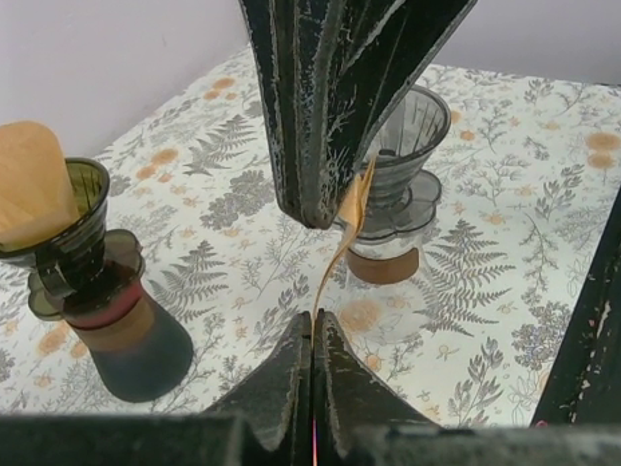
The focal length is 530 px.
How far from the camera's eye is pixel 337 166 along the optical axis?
129 mm

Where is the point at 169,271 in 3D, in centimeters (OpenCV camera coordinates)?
(-16.3, 4.4, 60.7)

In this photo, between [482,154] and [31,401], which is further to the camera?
[482,154]

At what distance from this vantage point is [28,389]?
0.517m

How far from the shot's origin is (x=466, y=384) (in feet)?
1.437

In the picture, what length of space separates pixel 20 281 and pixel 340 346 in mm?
635

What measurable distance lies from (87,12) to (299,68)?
789 millimetres

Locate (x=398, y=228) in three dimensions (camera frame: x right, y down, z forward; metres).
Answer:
(0.065, -0.003, 0.391)

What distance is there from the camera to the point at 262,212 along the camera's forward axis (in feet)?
2.148

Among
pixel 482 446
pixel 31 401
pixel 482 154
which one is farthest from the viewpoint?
pixel 482 154

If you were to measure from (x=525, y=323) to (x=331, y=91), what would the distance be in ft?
1.376

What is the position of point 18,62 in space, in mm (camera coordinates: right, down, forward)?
(-389, -227, 711)

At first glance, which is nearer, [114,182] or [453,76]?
[114,182]

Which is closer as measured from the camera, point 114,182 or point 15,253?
point 15,253

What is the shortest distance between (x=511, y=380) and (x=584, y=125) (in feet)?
1.305

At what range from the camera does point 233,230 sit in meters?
0.638

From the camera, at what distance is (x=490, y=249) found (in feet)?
1.785

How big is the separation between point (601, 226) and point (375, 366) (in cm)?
28.6

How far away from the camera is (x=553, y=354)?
1.459 feet

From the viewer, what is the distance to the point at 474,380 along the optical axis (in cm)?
44.0

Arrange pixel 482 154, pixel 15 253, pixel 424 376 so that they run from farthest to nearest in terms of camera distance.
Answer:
1. pixel 482 154
2. pixel 424 376
3. pixel 15 253

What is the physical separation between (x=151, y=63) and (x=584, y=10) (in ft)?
2.188

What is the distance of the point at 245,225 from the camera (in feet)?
2.103
